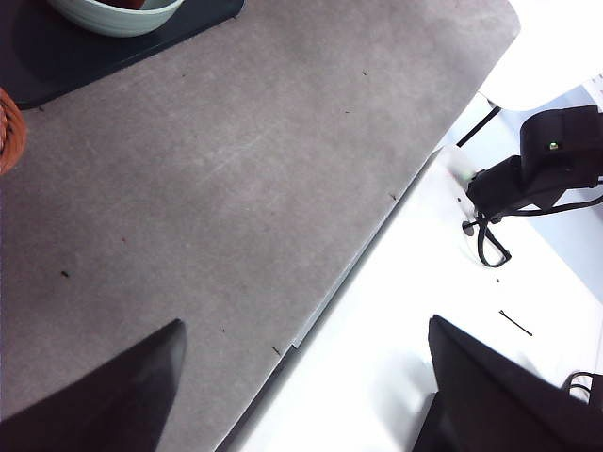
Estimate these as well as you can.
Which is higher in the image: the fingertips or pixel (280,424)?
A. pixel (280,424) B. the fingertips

B. the fingertips

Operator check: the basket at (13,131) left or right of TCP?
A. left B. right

A. left

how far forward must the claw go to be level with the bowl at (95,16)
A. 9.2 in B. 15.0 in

A. 9.2 in

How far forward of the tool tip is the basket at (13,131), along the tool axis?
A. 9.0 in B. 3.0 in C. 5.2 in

C. 5.2 in

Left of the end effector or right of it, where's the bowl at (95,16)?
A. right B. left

B. left

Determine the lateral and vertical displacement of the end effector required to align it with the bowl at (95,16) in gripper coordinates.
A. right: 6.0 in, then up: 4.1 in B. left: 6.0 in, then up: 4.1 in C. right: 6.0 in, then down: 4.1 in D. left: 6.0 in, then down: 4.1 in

B. left: 6.0 in, then up: 4.1 in

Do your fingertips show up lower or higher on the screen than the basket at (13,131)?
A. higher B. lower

B. lower

